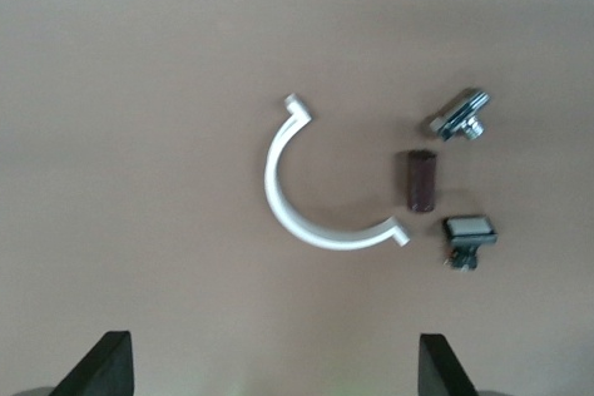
If a person has spotted the white clip, is looking leftward in the picture the right advice for finding the brown block seen at (420,179)?
(A) yes (B) no
(B) no
One statement says the brown block seen at (420,179) is right of the image centre; another says it is left. Which should be accepted, the second or the first?
(A) the first (B) the second
(A) the first
